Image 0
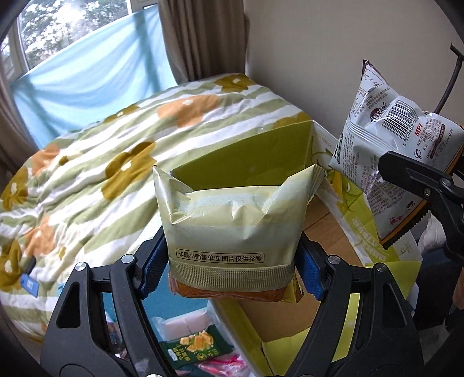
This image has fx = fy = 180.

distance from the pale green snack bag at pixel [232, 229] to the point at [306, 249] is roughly 41mm
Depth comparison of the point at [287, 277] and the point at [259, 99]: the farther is the point at [259, 99].
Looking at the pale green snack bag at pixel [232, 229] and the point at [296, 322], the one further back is the point at [296, 322].
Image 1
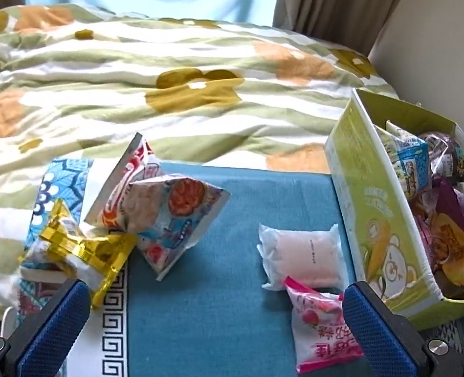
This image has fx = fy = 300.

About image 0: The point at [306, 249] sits 82mm from the camera.
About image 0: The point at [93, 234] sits 464mm from the camera.
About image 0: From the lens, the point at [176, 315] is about 208mm away.
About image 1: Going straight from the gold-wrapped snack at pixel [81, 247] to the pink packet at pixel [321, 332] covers 254mm.
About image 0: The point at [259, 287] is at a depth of 82mm.
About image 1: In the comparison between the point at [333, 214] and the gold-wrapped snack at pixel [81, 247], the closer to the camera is the gold-wrapped snack at pixel [81, 247].
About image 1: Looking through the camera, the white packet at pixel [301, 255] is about 322mm away.
